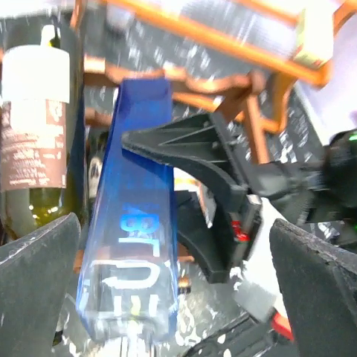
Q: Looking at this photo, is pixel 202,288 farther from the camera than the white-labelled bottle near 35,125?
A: Yes
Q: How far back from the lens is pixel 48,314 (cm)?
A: The estimated depth of pixel 48,314 from the camera is 11.4 cm.
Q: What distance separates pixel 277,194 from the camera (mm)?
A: Pixel 277,194 is at a depth of 259 mm.
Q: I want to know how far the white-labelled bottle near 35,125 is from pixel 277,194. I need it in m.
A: The 3D distance between the white-labelled bottle near 35,125 and pixel 277,194 comes to 0.208 m.
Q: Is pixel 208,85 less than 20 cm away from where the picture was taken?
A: No
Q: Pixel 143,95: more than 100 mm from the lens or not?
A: Yes
